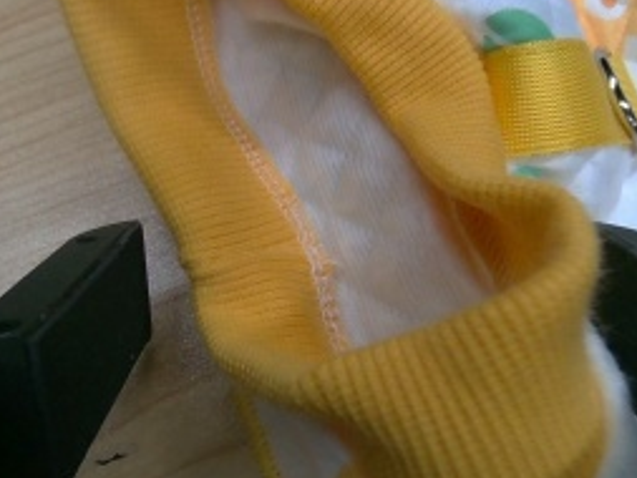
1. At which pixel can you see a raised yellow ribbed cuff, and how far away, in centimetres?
(482, 386), 5 cm
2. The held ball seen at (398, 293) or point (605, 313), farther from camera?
Not in frame
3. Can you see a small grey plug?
No
